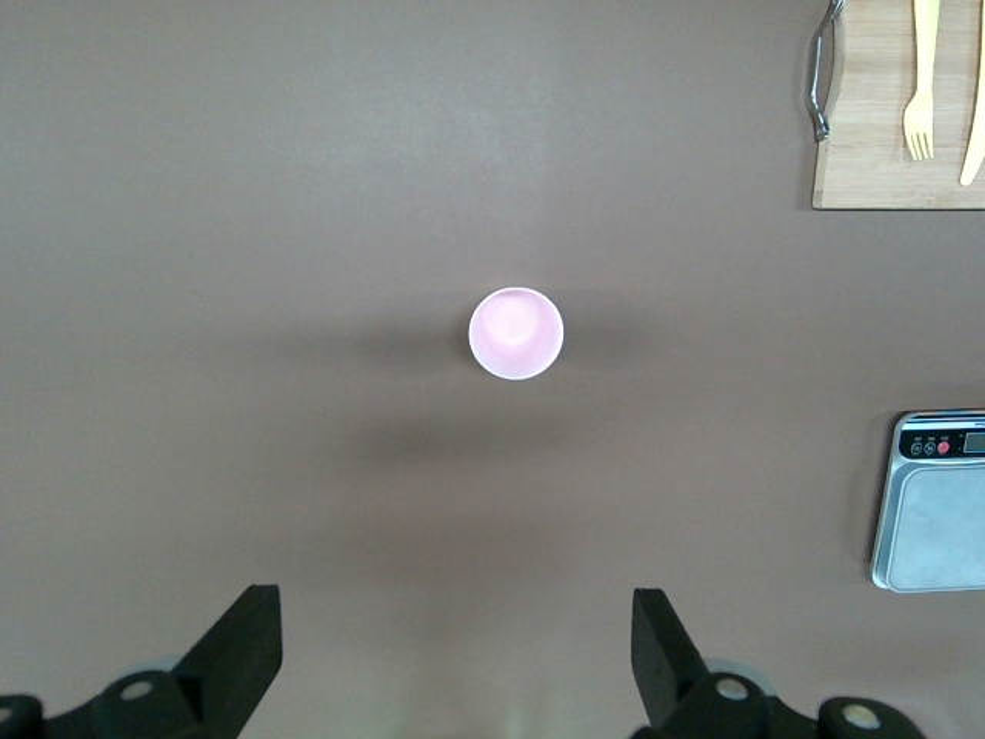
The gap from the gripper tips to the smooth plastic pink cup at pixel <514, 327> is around 0.411 m.
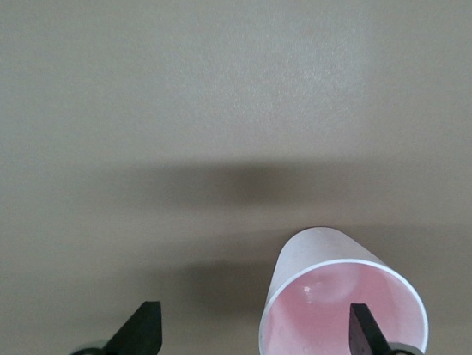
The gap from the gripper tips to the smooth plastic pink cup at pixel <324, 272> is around 0.078 m.
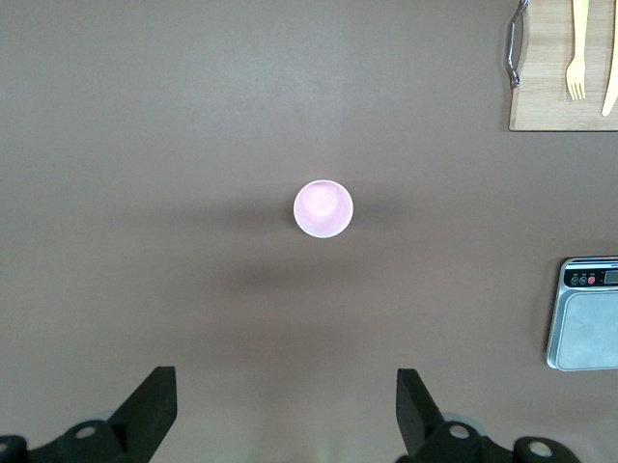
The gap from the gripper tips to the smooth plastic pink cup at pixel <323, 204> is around 0.411 m.
